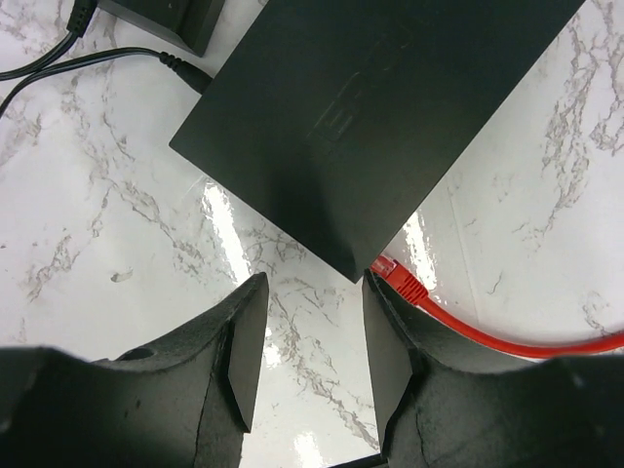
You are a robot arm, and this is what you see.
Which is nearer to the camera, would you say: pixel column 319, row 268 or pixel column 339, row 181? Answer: pixel column 339, row 181
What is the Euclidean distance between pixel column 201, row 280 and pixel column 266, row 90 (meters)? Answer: 0.098 metres
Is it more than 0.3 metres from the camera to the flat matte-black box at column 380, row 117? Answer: no
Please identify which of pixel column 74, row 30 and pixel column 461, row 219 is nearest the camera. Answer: pixel column 74, row 30
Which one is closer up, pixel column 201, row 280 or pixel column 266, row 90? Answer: pixel column 266, row 90
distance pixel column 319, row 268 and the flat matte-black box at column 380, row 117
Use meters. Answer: 0.079 metres
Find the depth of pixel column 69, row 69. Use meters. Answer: 0.171 metres
